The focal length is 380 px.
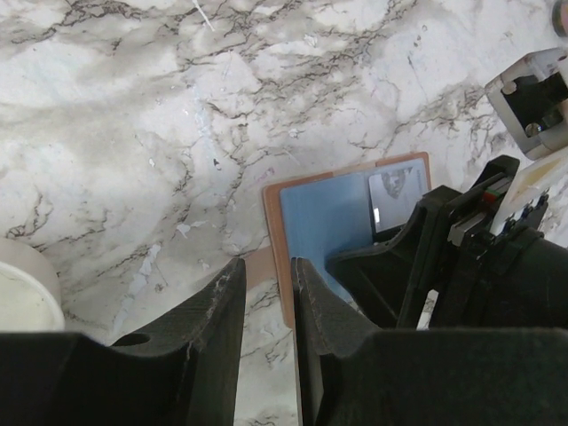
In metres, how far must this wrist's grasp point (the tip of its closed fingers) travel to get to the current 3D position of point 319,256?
0.132

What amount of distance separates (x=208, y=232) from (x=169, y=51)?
11.1 cm

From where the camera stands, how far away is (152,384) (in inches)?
1.91

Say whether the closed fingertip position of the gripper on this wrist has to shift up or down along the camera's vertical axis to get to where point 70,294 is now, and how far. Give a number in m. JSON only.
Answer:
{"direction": "down", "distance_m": 0.023}

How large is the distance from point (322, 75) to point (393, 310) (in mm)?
171

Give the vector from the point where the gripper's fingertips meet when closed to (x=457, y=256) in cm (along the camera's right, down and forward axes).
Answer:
(9.2, 0.1, 4.1)

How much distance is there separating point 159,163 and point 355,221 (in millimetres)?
146

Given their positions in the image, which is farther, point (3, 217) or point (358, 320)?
point (3, 217)

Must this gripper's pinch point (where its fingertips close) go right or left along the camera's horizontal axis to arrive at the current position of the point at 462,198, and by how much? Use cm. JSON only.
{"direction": "right", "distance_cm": 9.0}

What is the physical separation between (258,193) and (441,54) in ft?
0.717

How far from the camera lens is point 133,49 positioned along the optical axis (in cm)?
21.9

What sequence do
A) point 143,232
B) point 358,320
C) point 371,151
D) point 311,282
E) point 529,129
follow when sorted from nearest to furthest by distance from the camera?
point 358,320
point 311,282
point 529,129
point 143,232
point 371,151

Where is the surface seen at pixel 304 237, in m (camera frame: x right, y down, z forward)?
(0.015, 0.017, 0.271)

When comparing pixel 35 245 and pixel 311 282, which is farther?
pixel 35 245

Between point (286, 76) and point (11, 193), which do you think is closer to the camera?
point (11, 193)

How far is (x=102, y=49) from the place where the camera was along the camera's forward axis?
0.212 m

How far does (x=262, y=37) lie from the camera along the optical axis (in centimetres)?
25.7

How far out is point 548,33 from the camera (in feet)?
1.380

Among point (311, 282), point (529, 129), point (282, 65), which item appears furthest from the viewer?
point (282, 65)

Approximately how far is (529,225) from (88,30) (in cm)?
25.5

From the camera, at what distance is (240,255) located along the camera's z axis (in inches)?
10.05

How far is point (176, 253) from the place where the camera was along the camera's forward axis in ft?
0.771

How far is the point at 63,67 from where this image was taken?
203 millimetres

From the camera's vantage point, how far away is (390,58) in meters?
0.311

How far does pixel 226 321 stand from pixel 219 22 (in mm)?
206

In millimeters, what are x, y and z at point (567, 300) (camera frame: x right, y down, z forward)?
(122, 38, 162)

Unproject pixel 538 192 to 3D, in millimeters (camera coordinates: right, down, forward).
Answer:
(116, -9, 172)
